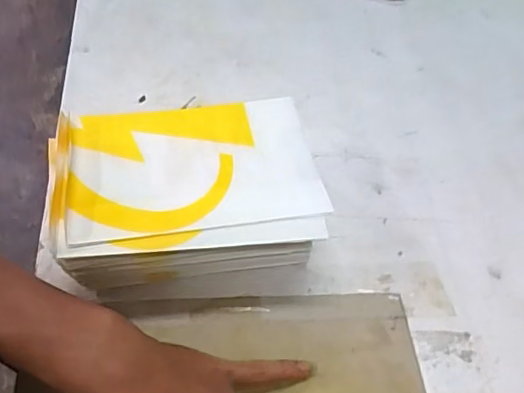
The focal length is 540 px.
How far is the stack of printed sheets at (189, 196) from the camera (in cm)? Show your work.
Edge pixels: (46, 206), (325, 188)
Physical span ≈ 21.2 cm
Span in pixels = √((325 - 46)² + (206 - 188)²) = 280 px
Depth = focal length · physical span / span in pixels = 540 · 21.2 / 280 = 40.9 cm
